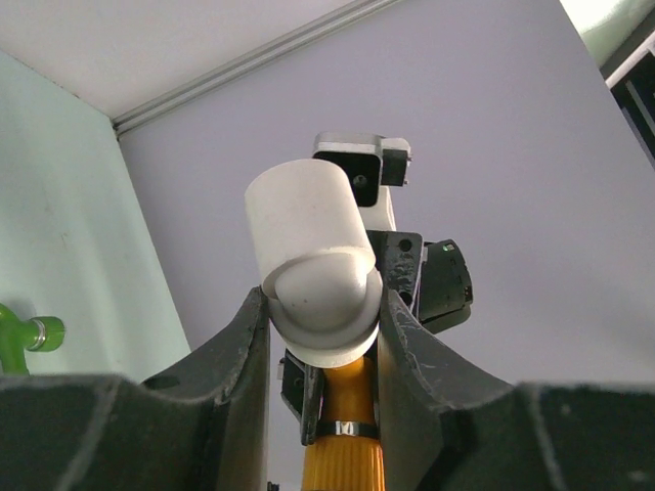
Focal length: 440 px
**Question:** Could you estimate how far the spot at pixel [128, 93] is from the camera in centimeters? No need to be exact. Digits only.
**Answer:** 90

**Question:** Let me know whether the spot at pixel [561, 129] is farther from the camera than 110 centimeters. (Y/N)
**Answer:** N

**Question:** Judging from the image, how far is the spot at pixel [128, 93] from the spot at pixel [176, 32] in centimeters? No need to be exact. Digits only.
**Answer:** 18

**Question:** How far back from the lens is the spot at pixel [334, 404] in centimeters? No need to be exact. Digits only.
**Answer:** 19

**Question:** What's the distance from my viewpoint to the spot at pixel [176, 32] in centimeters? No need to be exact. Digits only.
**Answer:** 79

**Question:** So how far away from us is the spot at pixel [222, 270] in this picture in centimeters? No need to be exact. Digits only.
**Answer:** 91

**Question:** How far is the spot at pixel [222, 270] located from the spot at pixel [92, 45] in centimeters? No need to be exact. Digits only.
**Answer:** 46

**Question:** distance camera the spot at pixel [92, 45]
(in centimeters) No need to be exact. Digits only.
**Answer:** 75

